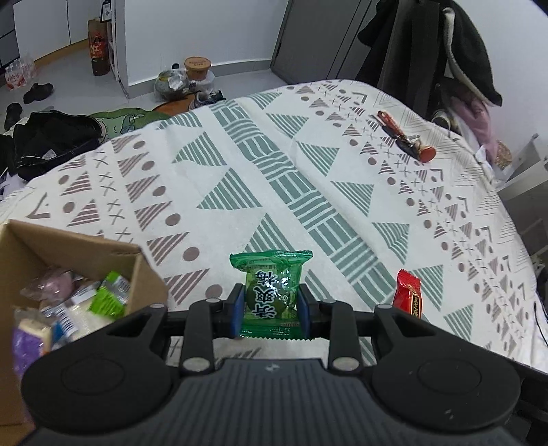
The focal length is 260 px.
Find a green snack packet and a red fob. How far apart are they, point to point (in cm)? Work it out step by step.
Green snack packet: at (272, 291), depth ≈ 14.0 cm
Red fob: at (427, 154), depth ≈ 43.5 cm
Difference across the image ≈ 36.9 cm
Depth difference = 43.5 − 14.0 = 29.5 cm
Distance = √(difference across the image² + depth difference²) = √(36.9² + 29.5²) = 47.2 cm
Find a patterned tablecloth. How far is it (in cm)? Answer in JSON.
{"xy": [239, 178], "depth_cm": 32.2}
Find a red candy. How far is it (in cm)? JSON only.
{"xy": [408, 293], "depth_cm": 17.2}
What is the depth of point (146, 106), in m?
1.019
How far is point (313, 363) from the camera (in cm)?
6.0
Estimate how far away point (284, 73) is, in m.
1.391
